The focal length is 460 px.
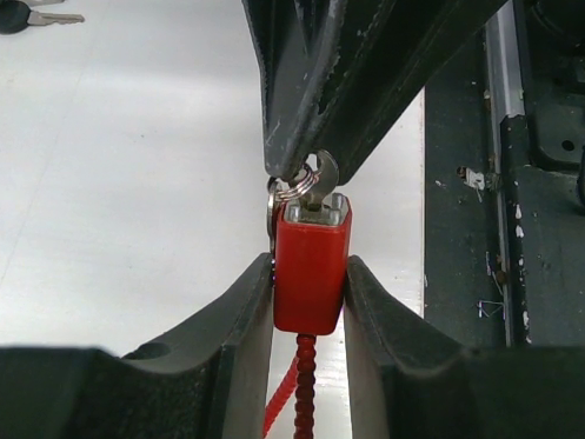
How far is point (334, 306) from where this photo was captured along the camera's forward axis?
0.117 m

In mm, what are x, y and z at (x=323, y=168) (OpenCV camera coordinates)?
(8, -13, 116)

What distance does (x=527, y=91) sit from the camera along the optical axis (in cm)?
23.4

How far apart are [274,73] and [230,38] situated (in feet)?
0.553

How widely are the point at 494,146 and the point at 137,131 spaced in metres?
0.193

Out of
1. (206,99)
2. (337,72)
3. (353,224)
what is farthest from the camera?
(206,99)

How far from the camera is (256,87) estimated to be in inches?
9.81

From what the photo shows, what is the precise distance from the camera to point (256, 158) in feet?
0.763

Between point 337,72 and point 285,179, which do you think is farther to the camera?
point 285,179

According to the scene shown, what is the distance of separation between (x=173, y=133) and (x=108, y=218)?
0.054 metres

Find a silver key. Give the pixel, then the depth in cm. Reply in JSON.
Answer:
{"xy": [319, 178], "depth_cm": 11.6}

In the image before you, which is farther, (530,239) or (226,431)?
(530,239)

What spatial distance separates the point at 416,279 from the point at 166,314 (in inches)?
4.40

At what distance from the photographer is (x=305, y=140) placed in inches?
4.26

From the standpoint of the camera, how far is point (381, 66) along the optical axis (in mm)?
103

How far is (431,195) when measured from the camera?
0.238 metres

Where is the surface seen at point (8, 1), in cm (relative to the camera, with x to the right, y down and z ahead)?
(-16.5, -12.7, 27.0)

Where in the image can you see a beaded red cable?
(301,412)

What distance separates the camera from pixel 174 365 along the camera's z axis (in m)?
0.066

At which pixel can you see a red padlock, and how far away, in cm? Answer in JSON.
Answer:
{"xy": [311, 271], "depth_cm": 11.4}
